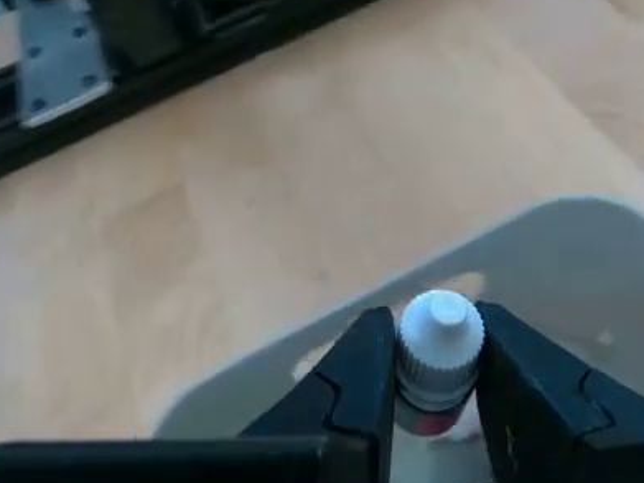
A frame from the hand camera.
Measured from the camera, is the small white-capped food coloring bottle at (435, 356) farther than pixel (4, 195)? Write 1 for yes and 0 for no.
Answer:
0
Which is farther from the spot the photo was taken from, pixel (188, 337) or pixel (76, 259)?
Answer:
pixel (76, 259)
Camera-to-pixel (208, 276) range? In inches, please.
Answer:
10.0
Looking at this photo, what's the depth of pixel (414, 150)? In inches, please.
Answer:
10.1
How far from pixel (247, 286) is the small white-capped food coloring bottle at (435, 356)? In inches, please.
Answer:
6.7
What's the camera's distance to pixel (244, 175)? In inches, please.
Answer:
11.0
